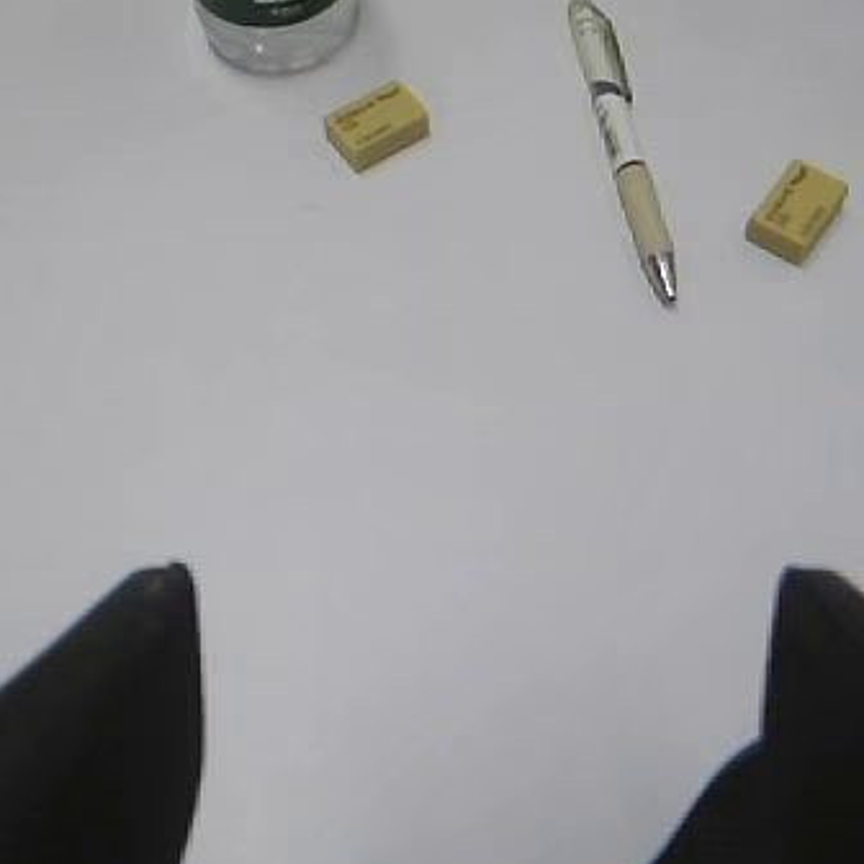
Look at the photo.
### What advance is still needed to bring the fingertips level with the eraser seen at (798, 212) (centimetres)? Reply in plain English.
Only counting the approach direction, the eraser seen at (798, 212) is forward of the fingertip plane by 30.0 cm.

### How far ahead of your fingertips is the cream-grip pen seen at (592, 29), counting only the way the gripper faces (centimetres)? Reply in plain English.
The axial distance from the jaws to the cream-grip pen seen at (592, 29) is 37.4 cm.

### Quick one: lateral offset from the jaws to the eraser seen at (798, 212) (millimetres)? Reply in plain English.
The lateral offset of the eraser seen at (798, 212) from the gripper fingertips is 109 mm to the right.

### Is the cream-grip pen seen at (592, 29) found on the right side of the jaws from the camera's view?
Yes.

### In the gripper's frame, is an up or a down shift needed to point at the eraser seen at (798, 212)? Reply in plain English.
For pointing at the eraser seen at (798, 212), the required vertical shift in the tool frame is down.

